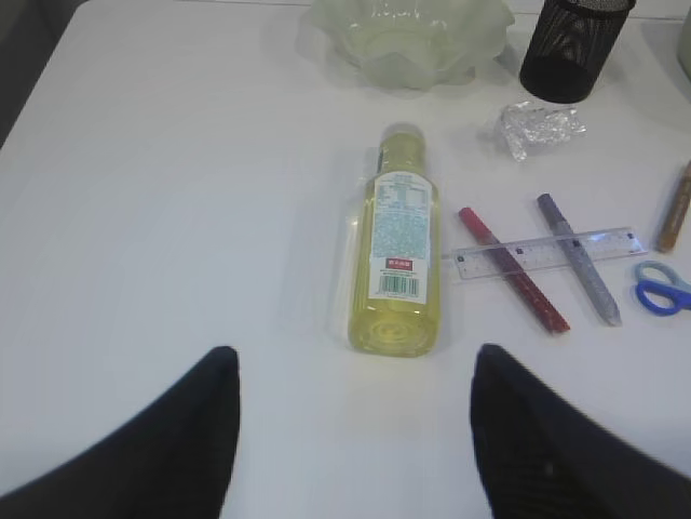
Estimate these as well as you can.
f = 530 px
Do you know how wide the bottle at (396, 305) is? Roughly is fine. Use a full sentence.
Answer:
A gripper closing on the bottle at (396, 305) needs an opening of about 57 mm.
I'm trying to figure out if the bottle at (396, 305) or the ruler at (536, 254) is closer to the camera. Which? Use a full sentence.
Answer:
When the bottle at (396, 305) and the ruler at (536, 254) are compared by distance to the camera, the closer is the bottle.
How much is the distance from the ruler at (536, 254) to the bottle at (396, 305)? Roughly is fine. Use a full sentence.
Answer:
The Euclidean distance from the ruler at (536, 254) to the bottle at (396, 305) measures 157 mm.
